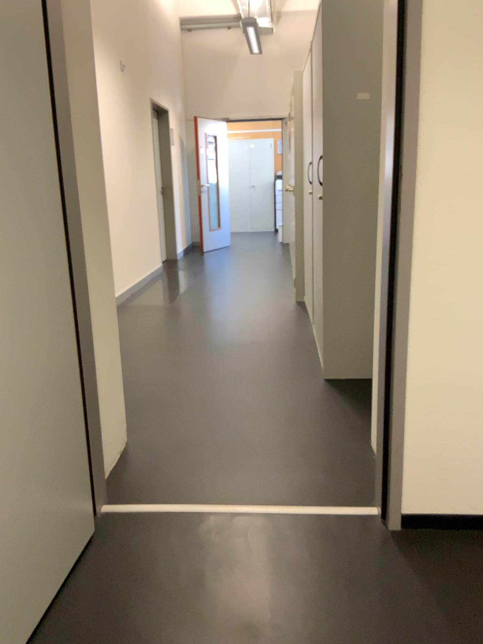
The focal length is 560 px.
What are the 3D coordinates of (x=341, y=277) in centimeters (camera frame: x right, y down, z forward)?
(51, -23, 286)

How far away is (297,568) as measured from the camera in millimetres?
1541

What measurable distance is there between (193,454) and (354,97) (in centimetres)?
178

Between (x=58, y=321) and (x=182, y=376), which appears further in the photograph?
(x=182, y=376)

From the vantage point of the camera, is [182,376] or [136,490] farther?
[182,376]

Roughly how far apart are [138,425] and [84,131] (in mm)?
1267

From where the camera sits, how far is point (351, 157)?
2.69 m

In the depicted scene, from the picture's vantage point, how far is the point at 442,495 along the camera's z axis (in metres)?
1.68

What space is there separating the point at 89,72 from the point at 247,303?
3065 millimetres

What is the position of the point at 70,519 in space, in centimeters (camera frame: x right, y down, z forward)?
(-47, 54, 155)

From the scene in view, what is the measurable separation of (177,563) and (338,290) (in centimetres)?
169

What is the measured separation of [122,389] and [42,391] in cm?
159

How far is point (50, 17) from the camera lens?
1.48 meters

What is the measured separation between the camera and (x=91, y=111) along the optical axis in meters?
1.90

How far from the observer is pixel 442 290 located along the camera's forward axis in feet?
5.00

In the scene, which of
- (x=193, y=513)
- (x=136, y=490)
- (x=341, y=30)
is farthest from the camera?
(x=341, y=30)

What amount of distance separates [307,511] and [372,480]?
0.28 m

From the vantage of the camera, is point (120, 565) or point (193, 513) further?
point (193, 513)

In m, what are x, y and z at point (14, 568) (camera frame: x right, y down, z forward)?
(-0.51, 0.55, 1.25)

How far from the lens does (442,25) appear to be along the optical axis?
4.48 feet

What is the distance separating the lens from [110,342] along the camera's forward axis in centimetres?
211

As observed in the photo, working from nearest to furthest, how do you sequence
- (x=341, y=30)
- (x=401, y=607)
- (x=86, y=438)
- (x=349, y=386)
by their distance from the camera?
(x=401, y=607) → (x=86, y=438) → (x=341, y=30) → (x=349, y=386)

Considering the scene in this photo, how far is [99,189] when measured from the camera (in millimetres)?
1977
